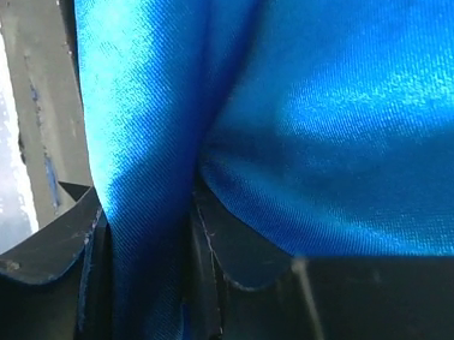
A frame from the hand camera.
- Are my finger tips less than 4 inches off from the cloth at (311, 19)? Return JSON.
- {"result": true}
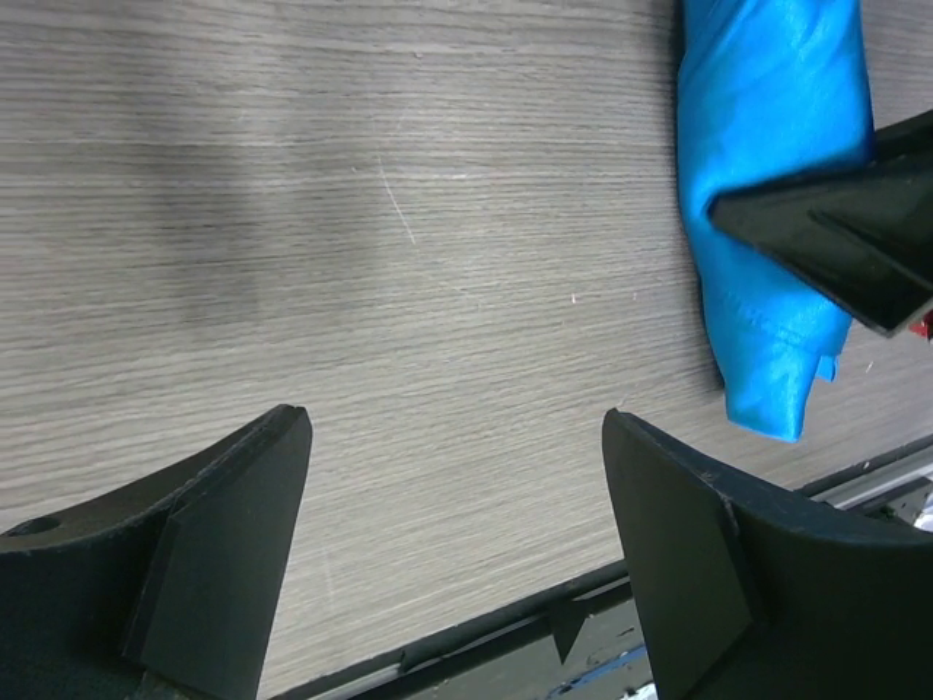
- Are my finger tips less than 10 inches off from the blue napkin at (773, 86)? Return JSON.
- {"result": true}
